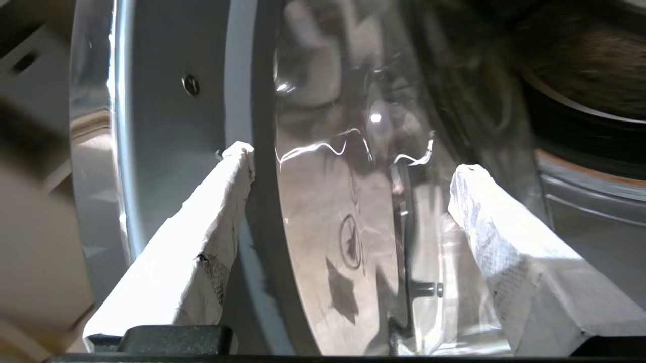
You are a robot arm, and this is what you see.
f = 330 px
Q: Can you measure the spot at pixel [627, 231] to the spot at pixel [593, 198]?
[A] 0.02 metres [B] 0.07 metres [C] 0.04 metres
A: [B] 0.07 metres
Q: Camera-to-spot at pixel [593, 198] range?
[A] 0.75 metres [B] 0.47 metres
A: [B] 0.47 metres
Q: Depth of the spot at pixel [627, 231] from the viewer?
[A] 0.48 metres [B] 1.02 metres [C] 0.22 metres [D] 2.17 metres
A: [A] 0.48 metres
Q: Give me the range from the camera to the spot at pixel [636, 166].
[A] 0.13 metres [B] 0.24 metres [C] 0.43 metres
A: [C] 0.43 metres
